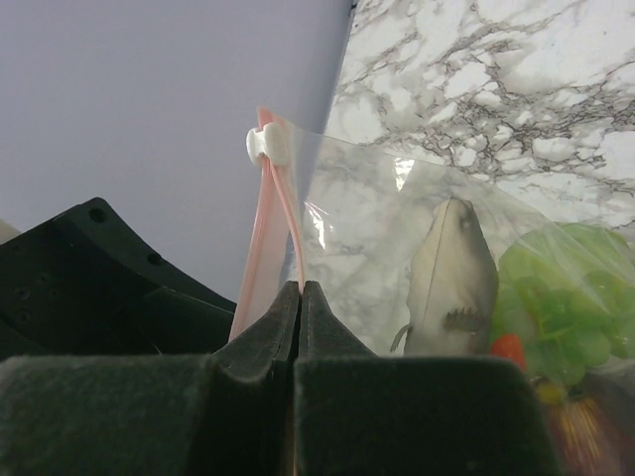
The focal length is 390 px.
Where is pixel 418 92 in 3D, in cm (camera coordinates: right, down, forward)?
(13.0, -19.5, 51.3)

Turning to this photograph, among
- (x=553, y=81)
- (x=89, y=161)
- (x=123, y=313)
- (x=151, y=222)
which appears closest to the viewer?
(x=123, y=313)

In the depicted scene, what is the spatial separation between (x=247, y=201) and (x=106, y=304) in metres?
0.503

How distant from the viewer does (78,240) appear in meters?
0.168

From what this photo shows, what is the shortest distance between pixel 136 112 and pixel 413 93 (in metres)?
0.390

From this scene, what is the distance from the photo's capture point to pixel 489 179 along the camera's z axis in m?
0.407

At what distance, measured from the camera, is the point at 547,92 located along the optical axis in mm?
376

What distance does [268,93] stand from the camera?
0.663 m

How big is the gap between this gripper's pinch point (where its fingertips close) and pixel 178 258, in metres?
0.515

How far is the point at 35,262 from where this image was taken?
0.156 m

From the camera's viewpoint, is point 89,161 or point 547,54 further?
point 89,161

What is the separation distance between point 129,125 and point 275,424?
1.946 feet

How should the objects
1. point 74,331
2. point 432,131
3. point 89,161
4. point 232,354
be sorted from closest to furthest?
point 232,354 → point 74,331 → point 432,131 → point 89,161

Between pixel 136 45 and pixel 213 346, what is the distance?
0.531 m

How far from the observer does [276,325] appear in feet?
0.327

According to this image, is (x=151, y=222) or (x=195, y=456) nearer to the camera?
(x=195, y=456)

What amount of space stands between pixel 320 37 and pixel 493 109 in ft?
1.345

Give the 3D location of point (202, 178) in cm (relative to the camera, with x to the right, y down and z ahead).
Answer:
(-18.7, -9.9, 62.0)

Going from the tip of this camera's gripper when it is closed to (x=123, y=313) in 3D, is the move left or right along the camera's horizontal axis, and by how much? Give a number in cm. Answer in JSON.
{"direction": "left", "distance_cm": 8.6}

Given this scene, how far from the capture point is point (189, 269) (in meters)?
0.628

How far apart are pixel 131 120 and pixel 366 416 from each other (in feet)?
2.022

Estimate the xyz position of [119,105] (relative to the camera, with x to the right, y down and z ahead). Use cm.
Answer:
(-28.1, -18.8, 54.0)

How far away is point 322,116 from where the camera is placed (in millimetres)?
709

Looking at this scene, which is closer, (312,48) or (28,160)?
(28,160)

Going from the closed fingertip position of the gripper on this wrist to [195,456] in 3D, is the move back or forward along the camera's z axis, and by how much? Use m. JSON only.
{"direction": "back", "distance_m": 0.117}

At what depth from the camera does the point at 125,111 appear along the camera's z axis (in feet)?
1.792

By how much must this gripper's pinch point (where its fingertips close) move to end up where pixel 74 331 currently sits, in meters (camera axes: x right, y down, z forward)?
(-0.096, 0.018, 0.011)
